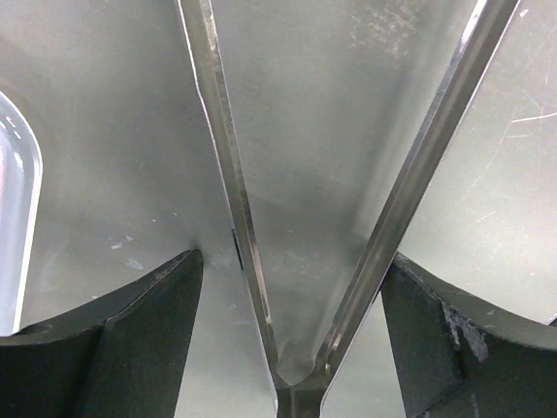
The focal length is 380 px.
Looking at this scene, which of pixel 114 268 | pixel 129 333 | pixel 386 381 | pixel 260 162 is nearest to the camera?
pixel 129 333

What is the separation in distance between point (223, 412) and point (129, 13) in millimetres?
192

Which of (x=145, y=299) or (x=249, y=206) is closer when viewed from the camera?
(x=145, y=299)

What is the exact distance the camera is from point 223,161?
131 mm

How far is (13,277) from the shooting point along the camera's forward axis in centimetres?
13.9

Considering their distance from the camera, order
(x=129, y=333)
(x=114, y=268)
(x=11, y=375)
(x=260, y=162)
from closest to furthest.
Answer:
(x=11, y=375), (x=129, y=333), (x=260, y=162), (x=114, y=268)

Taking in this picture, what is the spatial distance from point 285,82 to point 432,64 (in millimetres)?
45

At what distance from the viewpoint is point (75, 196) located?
138mm

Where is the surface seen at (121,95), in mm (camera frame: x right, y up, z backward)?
(-49, 36, -120)

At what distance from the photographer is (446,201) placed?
136 millimetres

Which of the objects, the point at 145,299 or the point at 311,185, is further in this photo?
the point at 311,185

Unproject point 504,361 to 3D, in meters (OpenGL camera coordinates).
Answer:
(0.037, -0.025, -0.061)

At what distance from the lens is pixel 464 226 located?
0.141 m

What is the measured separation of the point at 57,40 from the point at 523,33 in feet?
0.449

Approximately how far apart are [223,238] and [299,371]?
85 millimetres

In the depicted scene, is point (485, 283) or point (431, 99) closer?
point (431, 99)

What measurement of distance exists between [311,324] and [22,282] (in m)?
0.116

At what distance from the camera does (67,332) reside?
0.232 feet

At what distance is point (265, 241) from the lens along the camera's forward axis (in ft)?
0.481

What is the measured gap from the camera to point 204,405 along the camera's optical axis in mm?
201

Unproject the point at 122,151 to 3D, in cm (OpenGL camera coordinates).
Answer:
(-5.3, 1.9, -12.9)

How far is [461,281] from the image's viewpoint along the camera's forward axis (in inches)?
6.10

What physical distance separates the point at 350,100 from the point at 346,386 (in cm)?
14.4
